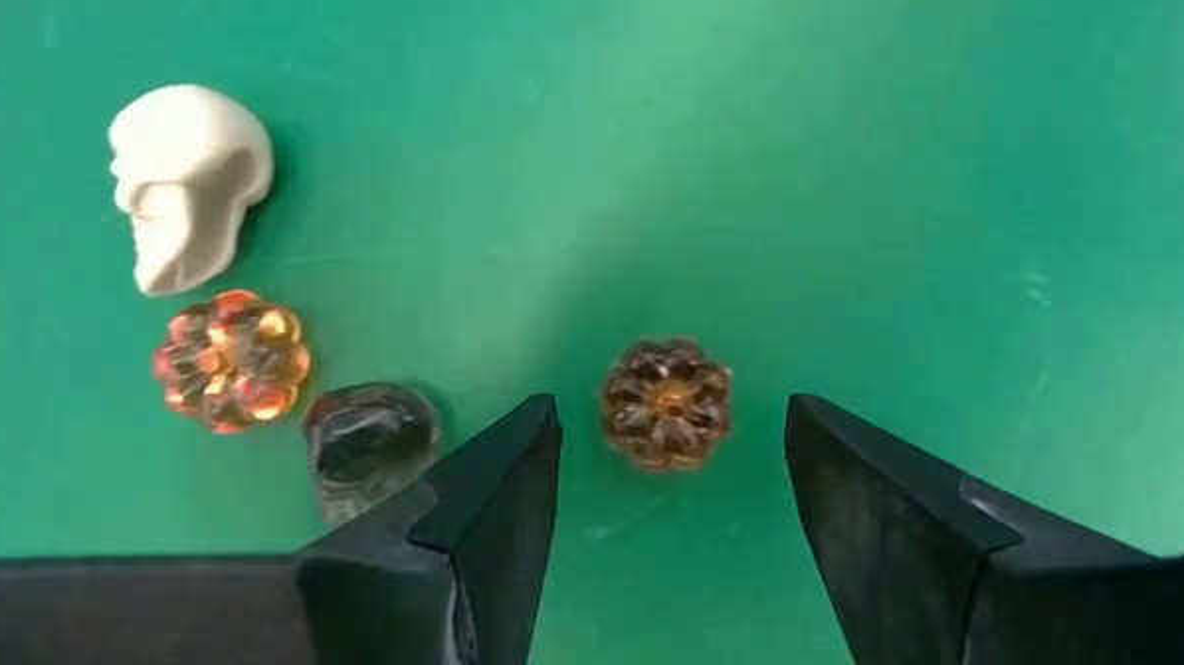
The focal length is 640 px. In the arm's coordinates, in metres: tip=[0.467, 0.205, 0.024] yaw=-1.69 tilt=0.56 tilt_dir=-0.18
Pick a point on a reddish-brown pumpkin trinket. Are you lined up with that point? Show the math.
Reddish-brown pumpkin trinket: at (668, 402)
Going straight down, the gripper lands at: (673, 427)
Offset right in the picture ≈ -0.001 m
Offset up in the picture ≈ 0.004 m
Picture right, in the arm's axes = (cos(yaw), sin(yaw)) = (cos(-1.69), sin(-1.69)) = (-0.119, -0.993)
Picture up, in the arm's axes = (-sin(yaw), cos(yaw)) = (0.993, -0.119)
Move = offset right × picture right + offset up × picture up = -0.001 × (-0.119, -0.993) + 0.004 × (0.993, -0.119) = (0.004, 0.001) m
Target = tip + move = (0.467, 0.205) + (0.004, 0.001) = (0.471, 0.206) m
Distance to move = √(0.004² + 0.001²) = 0.004 m
Lined up (within 0.02 m)? 0.004 < 0.02, so yes
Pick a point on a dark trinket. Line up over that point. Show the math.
Dark trinket: at (373, 438)
Going straight down, the gripper lands at: (673, 427)
Offset right in the picture ≈ -0.049 m
Offset up in the picture ≈ -0.003 m
Picture right, in the arm's axes = (cos(yaw), sin(yaw)) = (cos(-1.69), sin(-1.69)) = (-0.119, -0.993)
Picture up, in the arm's axes = (-sin(yaw), cos(yaw)) = (0.993, -0.119)
Move = offset right × picture right + offset up × picture up = -0.049 × (-0.119, -0.993) + (-0.003) × (0.993, -0.119) = (0.003, 0.049) m
Target = tip + move = (0.467, 0.205) + (0.003, 0.049) = (0.470, 0.254) m
Distance to move = √(0.003² + 0.049²) = 0.049 m
Lined up already (within 0.02 m)? 0.049 ≥ 0.02, so no
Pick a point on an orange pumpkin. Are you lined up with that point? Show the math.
Orange pumpkin: at (234, 357)
Going straight down, the gripper lands at: (673, 427)
Offset right in the picture ≈ -0.072 m
Offset up in the picture ≈ 0.011 m
Picture right, in the arm's axes = (cos(yaw), sin(yaw)) = (cos(-1.69), sin(-1.69)) = (-0.119, -0.993)
Picture up, in the arm's axes = (-sin(yaw), cos(yaw)) = (0.993, -0.119)
Move = offset right × picture right + offset up × picture up = -0.072 × (-0.119, -0.993) + 0.011 × (0.993, -0.119) = (0.019, 0.070) m
Target = tip + move = (0.467, 0.205) + (0.019, 0.070) = (0.486, 0.275) m
Distance to move = √(0.019² + 0.070²) = 0.073 m
Lined up (within 0.02 m)? 0.073 ≥ 0.02, so no
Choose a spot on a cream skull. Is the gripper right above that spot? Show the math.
Cream skull: at (189, 181)
Going straight down, the gripper lands at: (673, 427)
Offset right in the picture ≈ -0.075 m
Offset up in the picture ≈ 0.035 m
Picture right, in the arm's axes = (cos(yaw), sin(yaw)) = (cos(-1.69), sin(-1.69)) = (-0.119, -0.993)
Picture up, in the arm's axes = (-sin(yaw), cos(yaw)) = (0.993, -0.119)
Move = offset right × picture right + offset up × picture up = -0.075 × (-0.119, -0.993) + 0.035 × (0.993, -0.119) = (0.044, 0.070) m
Target = tip + move = (0.467, 0.205) + (0.044, 0.070) = (0.511, 0.275) m
Distance to move = √(0.044² + 0.070²) = 0.083 m
Lined up (within 0.02 m)? 0.083 ≥ 0.02, so no
